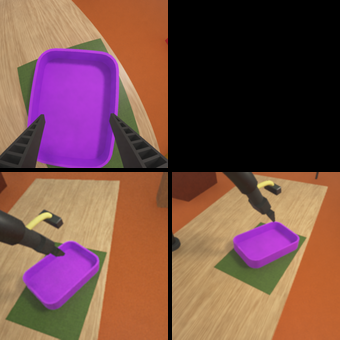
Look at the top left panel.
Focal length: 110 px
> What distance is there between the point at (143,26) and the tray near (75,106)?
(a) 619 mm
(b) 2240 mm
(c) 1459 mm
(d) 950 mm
(c)
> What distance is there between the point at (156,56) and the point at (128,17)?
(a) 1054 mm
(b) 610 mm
(b)
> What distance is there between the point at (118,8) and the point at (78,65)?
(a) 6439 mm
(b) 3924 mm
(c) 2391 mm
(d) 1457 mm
(d)
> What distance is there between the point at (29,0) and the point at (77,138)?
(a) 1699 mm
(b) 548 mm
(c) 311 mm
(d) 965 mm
(b)
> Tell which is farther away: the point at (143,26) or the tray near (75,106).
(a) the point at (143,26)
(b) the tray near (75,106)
(a)
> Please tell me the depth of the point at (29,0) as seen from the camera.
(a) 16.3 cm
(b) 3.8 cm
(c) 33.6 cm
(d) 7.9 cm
(c)
